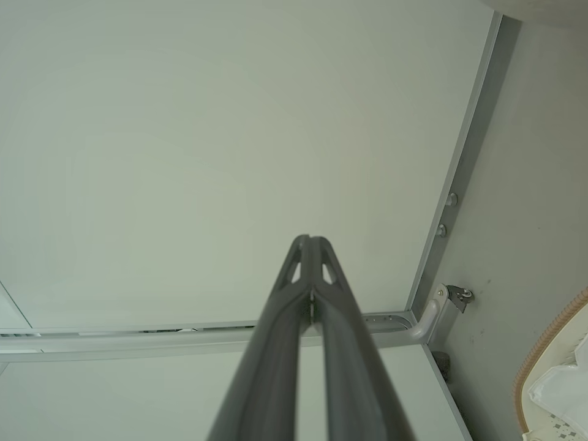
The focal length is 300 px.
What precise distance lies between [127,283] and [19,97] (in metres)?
0.490

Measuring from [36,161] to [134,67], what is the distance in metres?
0.297

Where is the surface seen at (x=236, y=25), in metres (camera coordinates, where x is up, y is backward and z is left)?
(0.351, -0.533, 0.104)

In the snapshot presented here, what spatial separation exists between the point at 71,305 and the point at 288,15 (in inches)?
36.27

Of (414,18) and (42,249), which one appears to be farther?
(42,249)

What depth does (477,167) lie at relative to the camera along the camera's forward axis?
714 millimetres

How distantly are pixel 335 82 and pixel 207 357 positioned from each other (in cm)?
73.3

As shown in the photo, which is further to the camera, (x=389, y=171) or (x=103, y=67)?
(x=389, y=171)

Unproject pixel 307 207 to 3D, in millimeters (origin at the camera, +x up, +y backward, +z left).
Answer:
(32, -740, -35)

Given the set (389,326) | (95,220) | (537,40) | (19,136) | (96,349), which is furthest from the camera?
(389,326)

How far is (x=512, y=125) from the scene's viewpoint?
59.6cm

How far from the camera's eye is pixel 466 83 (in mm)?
599

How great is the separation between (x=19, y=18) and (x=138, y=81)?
0.701ft

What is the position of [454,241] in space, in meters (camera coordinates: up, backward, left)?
(-0.059, -0.811, -0.443)

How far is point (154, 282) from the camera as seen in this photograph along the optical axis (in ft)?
2.702

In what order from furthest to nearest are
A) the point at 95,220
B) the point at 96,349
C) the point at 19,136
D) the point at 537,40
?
the point at 96,349, the point at 95,220, the point at 19,136, the point at 537,40

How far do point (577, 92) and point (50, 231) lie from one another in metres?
1.092

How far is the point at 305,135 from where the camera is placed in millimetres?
644

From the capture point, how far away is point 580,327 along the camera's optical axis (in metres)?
0.345

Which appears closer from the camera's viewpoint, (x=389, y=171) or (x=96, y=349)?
(x=389, y=171)

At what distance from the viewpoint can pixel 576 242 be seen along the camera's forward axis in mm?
467

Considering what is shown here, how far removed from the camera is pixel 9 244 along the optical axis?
28.14 inches

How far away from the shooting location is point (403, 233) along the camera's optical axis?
2.618 ft
